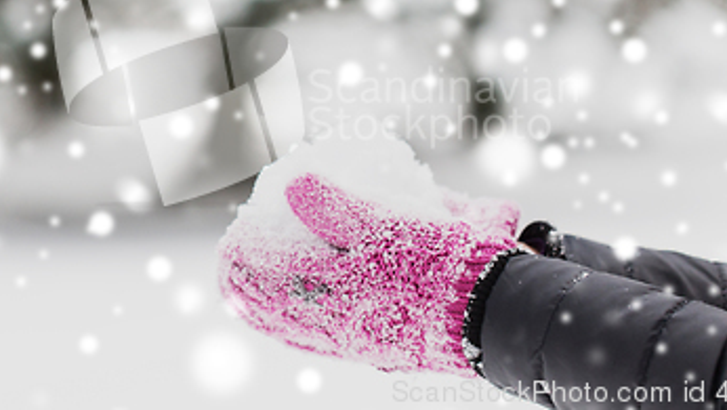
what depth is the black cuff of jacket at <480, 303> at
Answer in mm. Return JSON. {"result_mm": 705}
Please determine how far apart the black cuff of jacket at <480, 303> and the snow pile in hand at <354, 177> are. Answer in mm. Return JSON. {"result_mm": 145}
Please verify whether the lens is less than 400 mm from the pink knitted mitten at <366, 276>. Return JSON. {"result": false}
